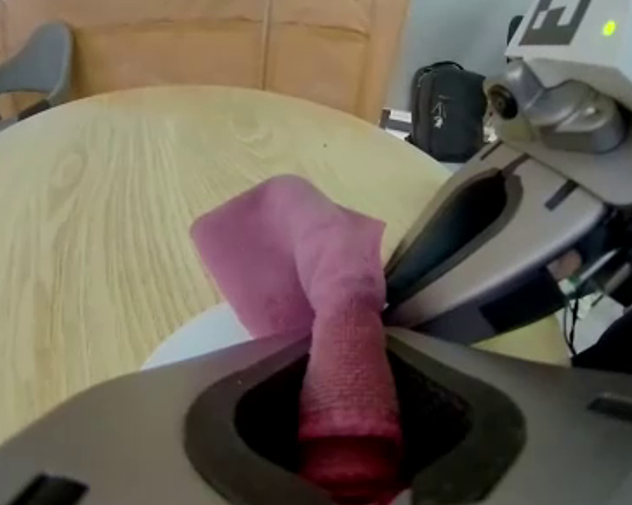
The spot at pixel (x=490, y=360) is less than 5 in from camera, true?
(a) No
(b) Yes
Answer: (b) Yes
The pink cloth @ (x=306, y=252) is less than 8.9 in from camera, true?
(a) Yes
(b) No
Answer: (a) Yes
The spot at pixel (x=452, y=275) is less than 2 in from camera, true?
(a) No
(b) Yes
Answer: (a) No
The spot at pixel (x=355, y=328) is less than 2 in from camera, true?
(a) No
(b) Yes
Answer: (a) No
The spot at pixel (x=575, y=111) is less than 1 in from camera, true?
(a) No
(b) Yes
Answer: (a) No
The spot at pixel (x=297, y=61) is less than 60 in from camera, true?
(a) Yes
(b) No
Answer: (a) Yes
